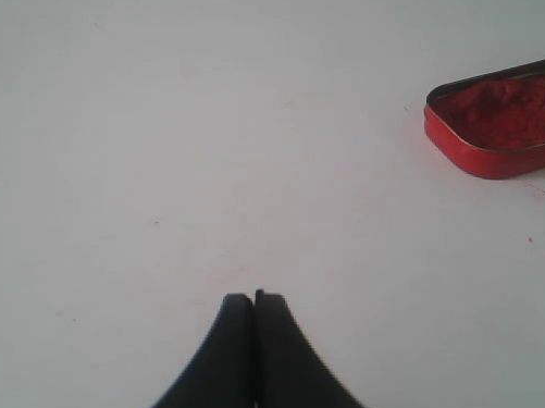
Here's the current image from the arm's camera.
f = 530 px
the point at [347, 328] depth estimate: 29.2 centimeters
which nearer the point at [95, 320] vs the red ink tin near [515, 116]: the point at [95, 320]
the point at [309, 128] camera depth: 43.8 centimeters
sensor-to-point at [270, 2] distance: 61.5 centimeters
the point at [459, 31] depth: 54.8 centimeters
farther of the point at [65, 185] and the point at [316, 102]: the point at [316, 102]
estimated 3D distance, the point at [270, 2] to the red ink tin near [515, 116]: 31.6 centimeters
